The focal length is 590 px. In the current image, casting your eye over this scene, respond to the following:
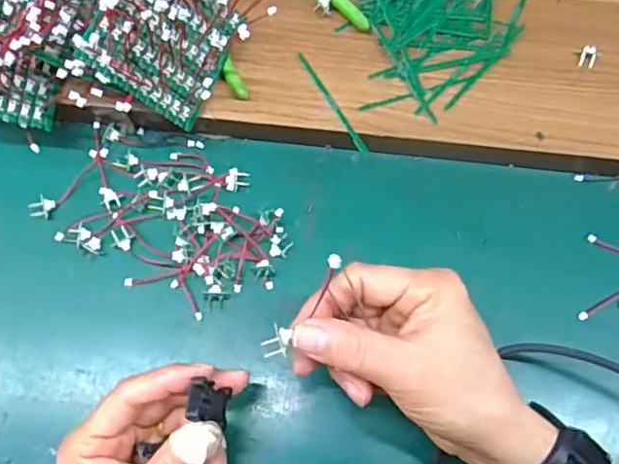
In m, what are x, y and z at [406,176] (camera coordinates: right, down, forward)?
(0.066, -0.038, 0.402)

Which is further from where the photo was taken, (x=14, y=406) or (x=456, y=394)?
(x=14, y=406)

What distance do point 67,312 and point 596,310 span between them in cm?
33.4

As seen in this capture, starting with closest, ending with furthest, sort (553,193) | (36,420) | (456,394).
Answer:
(456,394), (36,420), (553,193)

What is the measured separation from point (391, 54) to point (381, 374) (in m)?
0.231

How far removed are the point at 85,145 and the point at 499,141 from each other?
0.280m

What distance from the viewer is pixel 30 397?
0.357 metres

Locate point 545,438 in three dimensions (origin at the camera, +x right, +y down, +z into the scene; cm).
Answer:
(10.8, 9.4, 27.1)

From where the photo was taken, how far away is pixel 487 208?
0.393m

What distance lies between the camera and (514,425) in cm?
26.7

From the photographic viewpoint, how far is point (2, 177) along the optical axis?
0.399 m

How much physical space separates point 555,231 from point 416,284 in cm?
16.7

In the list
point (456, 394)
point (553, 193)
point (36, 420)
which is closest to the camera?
point (456, 394)

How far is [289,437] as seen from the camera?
1.164 feet

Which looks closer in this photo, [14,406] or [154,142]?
[14,406]

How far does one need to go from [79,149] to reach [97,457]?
210mm

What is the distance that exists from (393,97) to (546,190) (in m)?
0.121

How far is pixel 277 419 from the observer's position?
35.7cm

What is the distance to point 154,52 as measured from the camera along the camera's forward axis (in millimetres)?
353

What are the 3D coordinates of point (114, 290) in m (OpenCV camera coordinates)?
(-0.123, 0.037, 0.375)

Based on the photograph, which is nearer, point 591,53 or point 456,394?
point 456,394

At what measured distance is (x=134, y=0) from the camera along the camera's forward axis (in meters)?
0.344

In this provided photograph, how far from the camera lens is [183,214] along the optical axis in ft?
1.274
